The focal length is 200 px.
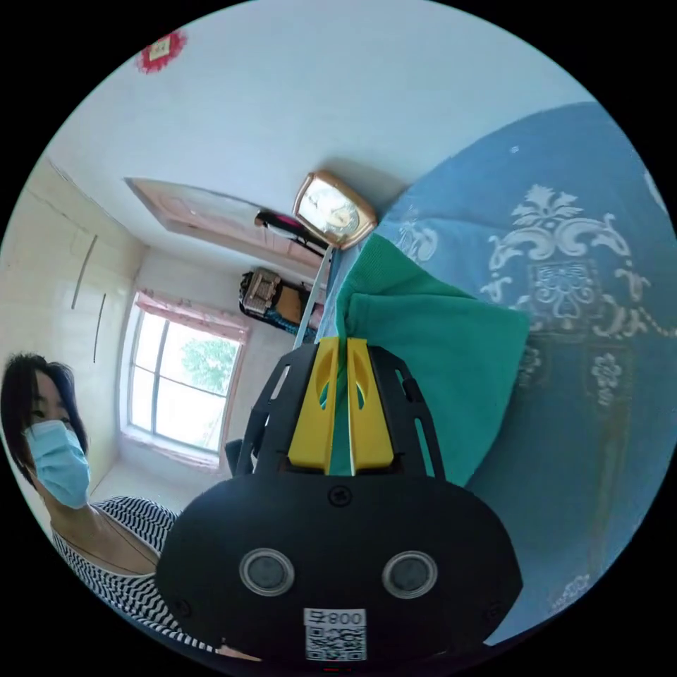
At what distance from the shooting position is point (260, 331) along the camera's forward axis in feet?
13.023

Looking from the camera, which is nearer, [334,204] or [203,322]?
[334,204]

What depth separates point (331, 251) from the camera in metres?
1.504

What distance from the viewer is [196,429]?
3.699 meters

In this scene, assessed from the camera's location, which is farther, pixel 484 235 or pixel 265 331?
pixel 265 331

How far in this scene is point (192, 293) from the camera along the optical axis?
3.295 m

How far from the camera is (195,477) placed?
322.8 cm

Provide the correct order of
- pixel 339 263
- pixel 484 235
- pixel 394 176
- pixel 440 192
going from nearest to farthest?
pixel 484 235 < pixel 440 192 < pixel 394 176 < pixel 339 263

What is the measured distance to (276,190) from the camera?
1.154m

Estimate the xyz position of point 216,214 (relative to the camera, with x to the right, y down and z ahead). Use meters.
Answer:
(-1.382, -1.436, 1.652)

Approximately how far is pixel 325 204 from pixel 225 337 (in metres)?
3.476

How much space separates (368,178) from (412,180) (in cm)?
25.0

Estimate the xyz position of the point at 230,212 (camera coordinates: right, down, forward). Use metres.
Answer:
(-1.153, -1.357, 1.591)

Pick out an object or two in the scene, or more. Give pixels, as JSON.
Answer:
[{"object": "window", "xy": [179, 388]}, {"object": "shirt", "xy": [431, 339]}]

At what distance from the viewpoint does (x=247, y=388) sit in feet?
13.008

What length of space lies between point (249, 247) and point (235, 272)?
117.3 centimetres

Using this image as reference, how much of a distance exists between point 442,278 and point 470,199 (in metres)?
0.303

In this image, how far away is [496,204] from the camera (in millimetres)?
367
